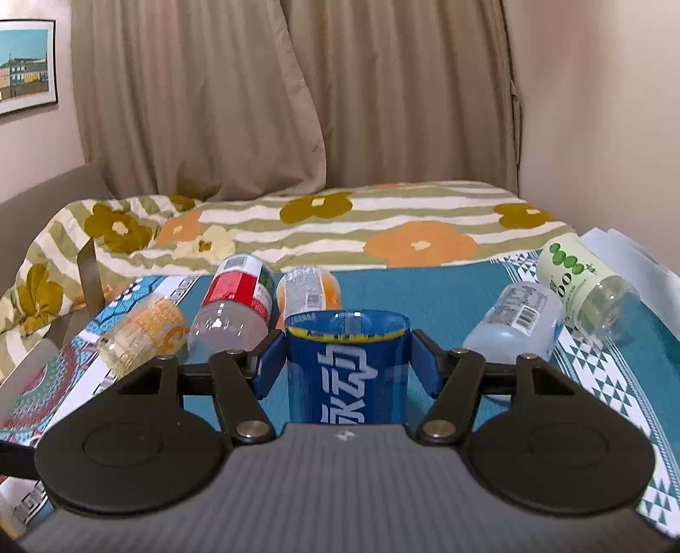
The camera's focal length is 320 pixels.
Ranking the spot at x=403, y=82 and the spot at x=574, y=291 by depth, the farther comes out as the spot at x=403, y=82.
Along the camera's viewing axis, the spot at x=254, y=371 is 0.096 metres out.
From the viewpoint of this photo, the blue cup at x=347, y=374 is 0.114 metres away.
